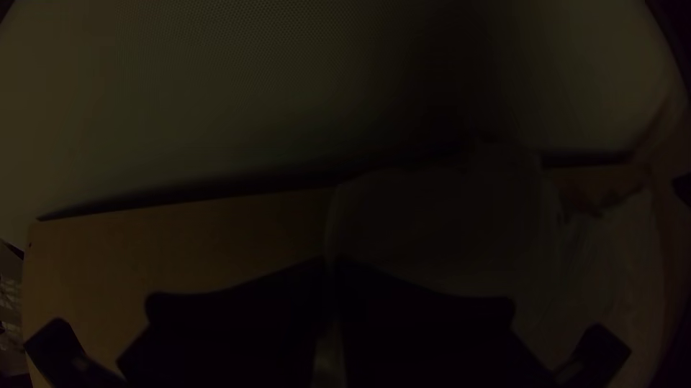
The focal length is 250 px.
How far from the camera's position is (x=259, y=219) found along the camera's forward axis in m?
0.14

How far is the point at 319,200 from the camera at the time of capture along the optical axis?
0.15m

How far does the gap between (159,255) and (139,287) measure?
0.03 metres

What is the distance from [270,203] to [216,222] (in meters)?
0.04

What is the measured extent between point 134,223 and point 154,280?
0.05 metres

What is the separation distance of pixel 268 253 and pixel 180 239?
2.47 inches

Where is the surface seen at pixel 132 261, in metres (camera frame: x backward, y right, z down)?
(-0.131, -0.140, 0.046)

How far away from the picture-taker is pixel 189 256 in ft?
0.44

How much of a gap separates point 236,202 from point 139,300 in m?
0.10

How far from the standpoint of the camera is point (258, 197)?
149 mm

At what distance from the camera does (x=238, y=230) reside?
5.54 inches

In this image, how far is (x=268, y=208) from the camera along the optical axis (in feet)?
0.48

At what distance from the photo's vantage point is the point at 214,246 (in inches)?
5.39

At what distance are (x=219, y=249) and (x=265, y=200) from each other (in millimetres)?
42

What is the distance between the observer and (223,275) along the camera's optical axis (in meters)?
0.13

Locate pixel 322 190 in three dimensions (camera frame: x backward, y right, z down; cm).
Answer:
(-14.9, -0.5, -0.4)

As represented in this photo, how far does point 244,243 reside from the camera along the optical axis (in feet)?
0.45

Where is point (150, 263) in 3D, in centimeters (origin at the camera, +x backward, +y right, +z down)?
(-13.1, -12.0, 4.5)
